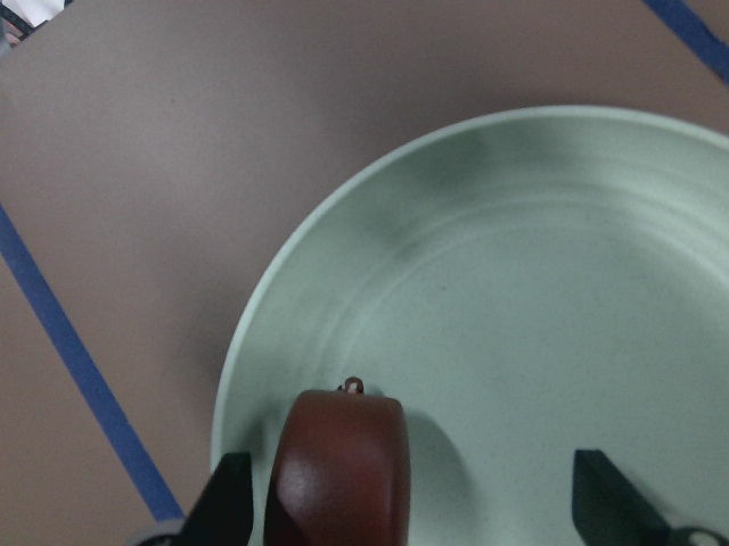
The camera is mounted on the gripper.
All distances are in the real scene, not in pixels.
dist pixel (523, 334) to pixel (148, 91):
6.7 inches
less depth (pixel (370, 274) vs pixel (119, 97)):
Pixel (370, 274)
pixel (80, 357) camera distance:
7.8 inches
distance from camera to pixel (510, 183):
6.8 inches
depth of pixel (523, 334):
6.8 inches
